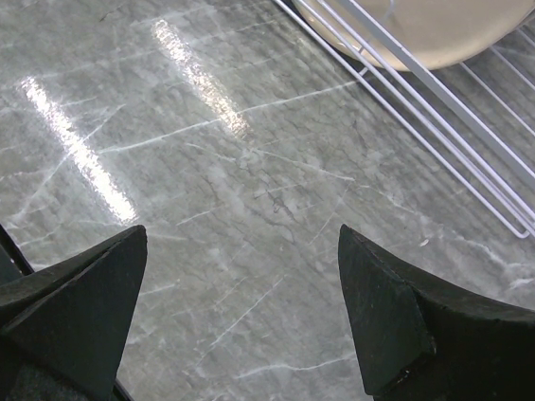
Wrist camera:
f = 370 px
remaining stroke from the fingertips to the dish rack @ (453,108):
181 millimeters
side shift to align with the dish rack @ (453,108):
178 millimeters to the right
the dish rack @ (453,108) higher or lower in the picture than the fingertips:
higher
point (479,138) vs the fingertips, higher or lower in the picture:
higher
